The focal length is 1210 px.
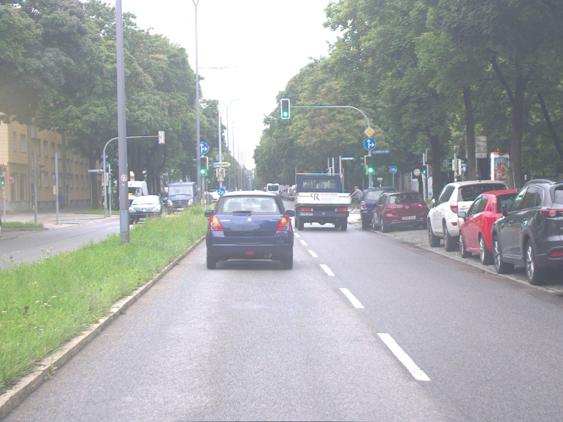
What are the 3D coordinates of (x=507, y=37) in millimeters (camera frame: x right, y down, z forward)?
(4913, -3756, 26248)

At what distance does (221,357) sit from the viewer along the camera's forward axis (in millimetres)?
11051

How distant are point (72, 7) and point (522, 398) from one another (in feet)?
144

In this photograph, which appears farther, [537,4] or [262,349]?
[537,4]

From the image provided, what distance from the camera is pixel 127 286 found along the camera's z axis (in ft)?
50.3

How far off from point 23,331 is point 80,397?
0.95m

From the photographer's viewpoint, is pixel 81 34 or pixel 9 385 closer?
pixel 9 385

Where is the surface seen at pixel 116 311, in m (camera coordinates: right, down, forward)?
(-1.84, 1.12, 13.45)

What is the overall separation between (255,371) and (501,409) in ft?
8.03

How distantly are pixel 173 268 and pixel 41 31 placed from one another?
24.4m

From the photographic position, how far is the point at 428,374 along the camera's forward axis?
10.1 meters

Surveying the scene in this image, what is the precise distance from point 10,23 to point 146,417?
35.1 meters

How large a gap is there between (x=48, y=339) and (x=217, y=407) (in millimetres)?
2267

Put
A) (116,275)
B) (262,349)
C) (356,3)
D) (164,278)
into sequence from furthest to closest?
(356,3), (164,278), (116,275), (262,349)

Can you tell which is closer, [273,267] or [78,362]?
[78,362]

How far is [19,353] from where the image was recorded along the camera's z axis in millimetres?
8698

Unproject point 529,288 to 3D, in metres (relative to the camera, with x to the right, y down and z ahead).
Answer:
(3.90, 1.22, 19.05)

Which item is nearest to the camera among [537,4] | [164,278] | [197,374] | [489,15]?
[197,374]

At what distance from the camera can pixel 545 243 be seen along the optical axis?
1910 cm

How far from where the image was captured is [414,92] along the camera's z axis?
44.9 m

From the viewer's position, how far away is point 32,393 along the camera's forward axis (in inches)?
336

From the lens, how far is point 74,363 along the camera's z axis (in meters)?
10.2

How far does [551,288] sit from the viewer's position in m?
18.8
